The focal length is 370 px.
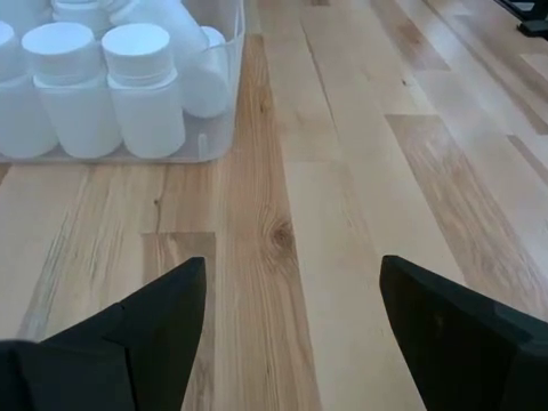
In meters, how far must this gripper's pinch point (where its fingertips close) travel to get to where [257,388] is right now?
0.071

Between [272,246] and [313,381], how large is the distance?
0.072 m

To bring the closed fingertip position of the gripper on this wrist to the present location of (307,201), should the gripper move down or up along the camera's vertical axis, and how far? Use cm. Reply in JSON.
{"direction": "up", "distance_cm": 2.3}

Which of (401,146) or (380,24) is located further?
(380,24)

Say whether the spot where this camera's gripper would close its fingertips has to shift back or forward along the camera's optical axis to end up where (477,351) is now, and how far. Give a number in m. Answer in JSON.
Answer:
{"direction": "back", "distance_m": 0.045}

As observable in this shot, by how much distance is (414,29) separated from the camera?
417 mm

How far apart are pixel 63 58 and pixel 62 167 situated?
74mm

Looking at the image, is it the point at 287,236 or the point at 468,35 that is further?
the point at 468,35

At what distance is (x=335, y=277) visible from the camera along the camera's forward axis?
0.191 metres

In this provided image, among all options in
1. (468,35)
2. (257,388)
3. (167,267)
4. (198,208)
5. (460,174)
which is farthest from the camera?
(468,35)

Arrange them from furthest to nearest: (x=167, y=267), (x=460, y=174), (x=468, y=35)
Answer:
(x=468, y=35), (x=460, y=174), (x=167, y=267)

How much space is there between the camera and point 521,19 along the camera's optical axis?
0.461m

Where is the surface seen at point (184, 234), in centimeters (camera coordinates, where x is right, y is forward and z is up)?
(-4.9, 20.2, -1.6)

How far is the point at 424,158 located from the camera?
26.3 centimetres

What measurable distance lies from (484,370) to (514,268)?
169mm

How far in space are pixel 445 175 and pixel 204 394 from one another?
0.202 metres

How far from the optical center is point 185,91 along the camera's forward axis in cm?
24.8

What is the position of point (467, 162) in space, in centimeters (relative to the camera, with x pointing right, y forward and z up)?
(13.6, 26.3, 3.0)

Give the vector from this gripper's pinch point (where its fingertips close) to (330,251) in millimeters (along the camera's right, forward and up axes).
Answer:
(23, 92, -5)

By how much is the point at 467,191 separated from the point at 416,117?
0.083 m

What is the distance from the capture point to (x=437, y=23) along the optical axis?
0.435 m

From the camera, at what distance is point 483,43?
0.402 m

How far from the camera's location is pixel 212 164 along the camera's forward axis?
24.3cm

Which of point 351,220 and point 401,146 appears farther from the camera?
point 401,146

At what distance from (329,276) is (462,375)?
122 mm

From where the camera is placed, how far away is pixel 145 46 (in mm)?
190

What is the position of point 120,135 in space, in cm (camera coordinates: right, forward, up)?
(-9.5, 22.5, 4.3)
